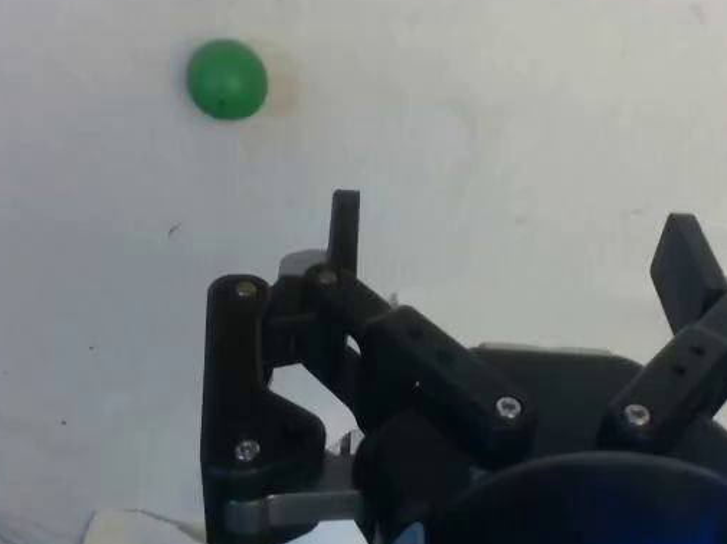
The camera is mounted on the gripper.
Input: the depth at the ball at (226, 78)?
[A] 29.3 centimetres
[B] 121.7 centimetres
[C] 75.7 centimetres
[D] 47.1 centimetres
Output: [D]
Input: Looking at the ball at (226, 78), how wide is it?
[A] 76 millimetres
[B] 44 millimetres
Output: [B]
